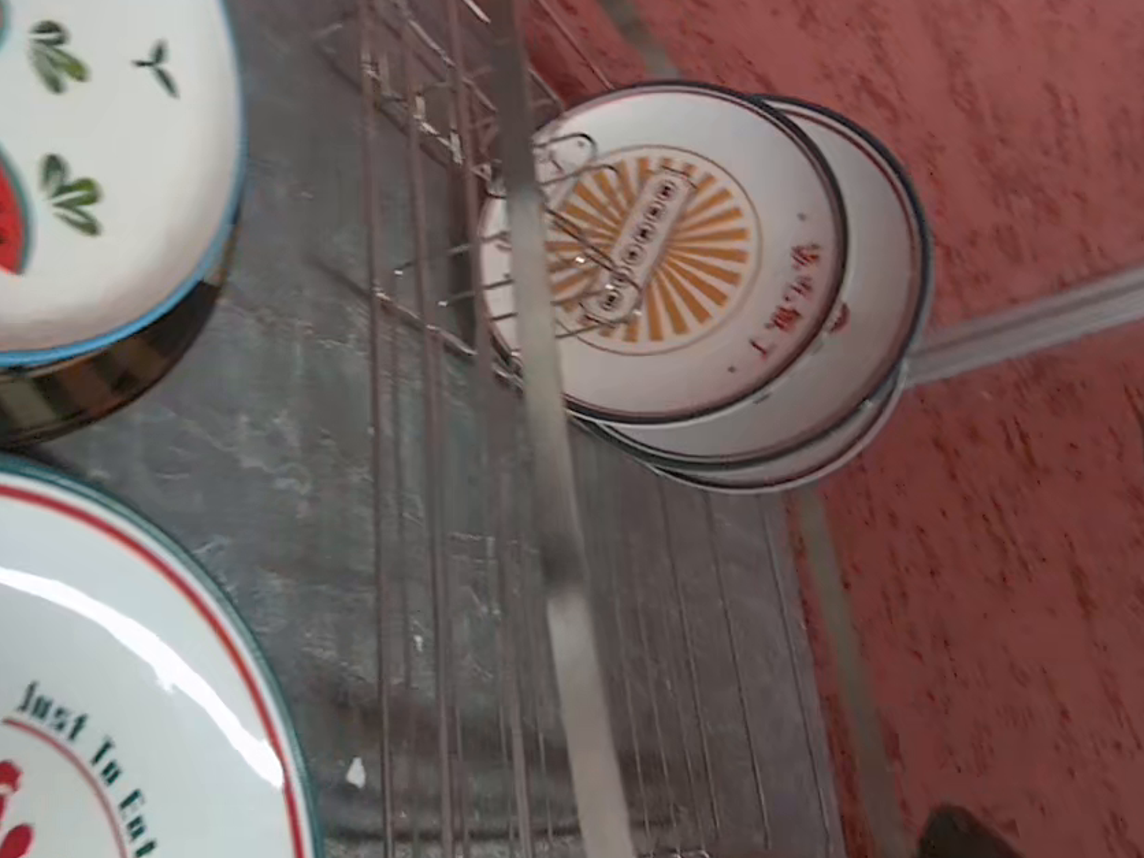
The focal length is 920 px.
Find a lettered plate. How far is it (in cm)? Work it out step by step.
Location: (701, 238)
Endpoints: (681, 82), (711, 412)
Size in pixels = sqrt((711 - 681)^2 + (412 - 82)^2) = 331 px
Actual size ≈ 16.8 cm
Distance from the camera = focal length * actual size / size in pixels = 920 * 16.8 / 331 = 46.7 cm
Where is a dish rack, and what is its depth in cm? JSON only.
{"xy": [600, 706], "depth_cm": 23.4}
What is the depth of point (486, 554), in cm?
42.7
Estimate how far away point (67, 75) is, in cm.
26.0
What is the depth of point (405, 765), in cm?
33.6
